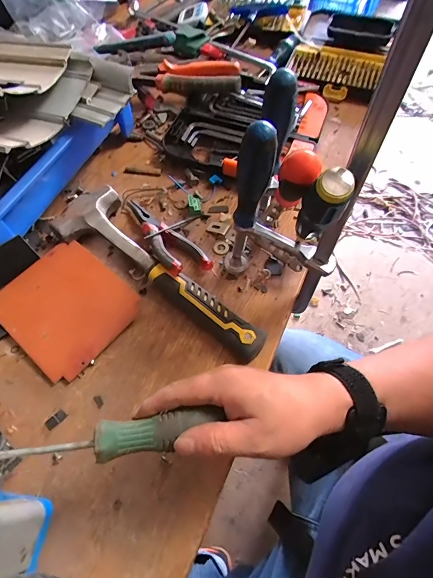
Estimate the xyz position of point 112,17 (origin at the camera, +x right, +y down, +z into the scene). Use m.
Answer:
(-0.195, -0.511, 0.670)

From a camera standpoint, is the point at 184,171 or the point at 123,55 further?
the point at 123,55

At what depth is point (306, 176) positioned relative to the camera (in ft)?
0.902

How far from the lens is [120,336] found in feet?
1.308

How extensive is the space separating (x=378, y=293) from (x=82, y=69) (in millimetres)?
1009

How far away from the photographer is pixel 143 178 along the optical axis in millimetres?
518

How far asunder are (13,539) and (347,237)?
3.965 ft

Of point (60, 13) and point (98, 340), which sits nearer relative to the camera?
point (98, 340)

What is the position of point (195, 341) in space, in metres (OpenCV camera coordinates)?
(-0.023, 0.058, 0.393)

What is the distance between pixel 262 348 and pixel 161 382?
0.371 ft

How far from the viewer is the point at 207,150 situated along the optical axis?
52.4cm

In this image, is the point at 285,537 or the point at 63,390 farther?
the point at 285,537

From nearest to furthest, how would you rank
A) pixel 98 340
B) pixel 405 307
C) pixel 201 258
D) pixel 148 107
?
pixel 98 340, pixel 201 258, pixel 148 107, pixel 405 307

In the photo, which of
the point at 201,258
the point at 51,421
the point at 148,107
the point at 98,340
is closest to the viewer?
the point at 51,421

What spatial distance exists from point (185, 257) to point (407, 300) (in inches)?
35.85

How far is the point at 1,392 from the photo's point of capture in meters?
0.371

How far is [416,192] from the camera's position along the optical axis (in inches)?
52.55

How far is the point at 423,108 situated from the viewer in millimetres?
1532

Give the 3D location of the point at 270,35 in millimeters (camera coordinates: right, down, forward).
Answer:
(96, -454, 640)

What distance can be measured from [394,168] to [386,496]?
136.9 cm

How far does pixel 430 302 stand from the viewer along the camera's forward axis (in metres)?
1.079

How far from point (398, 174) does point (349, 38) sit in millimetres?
895

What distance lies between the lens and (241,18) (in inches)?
25.73
